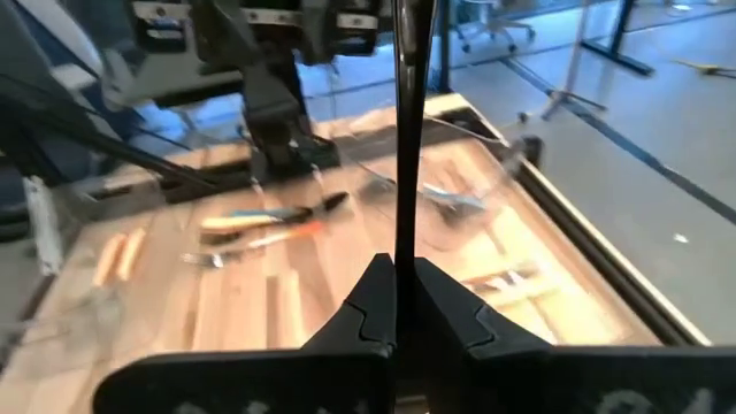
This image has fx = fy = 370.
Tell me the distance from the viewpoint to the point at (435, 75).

275.0 centimetres or so.

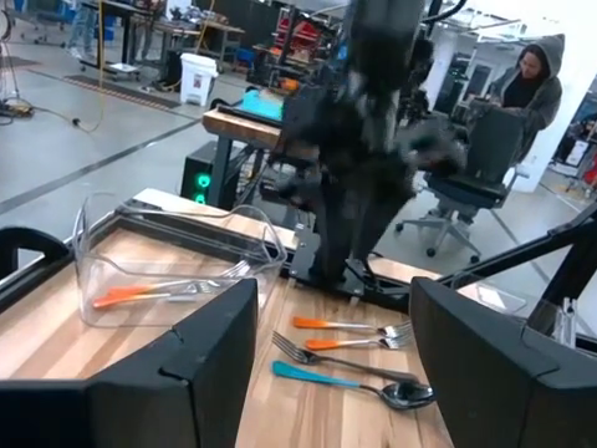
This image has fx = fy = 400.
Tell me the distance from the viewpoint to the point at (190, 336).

7.1 centimetres or so.

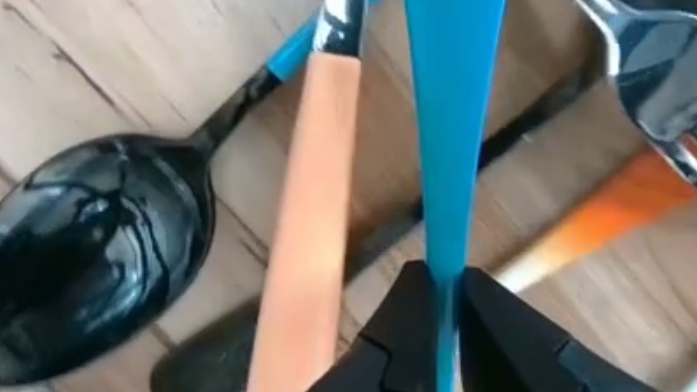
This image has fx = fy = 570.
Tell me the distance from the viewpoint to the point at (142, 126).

13.4 centimetres or so.

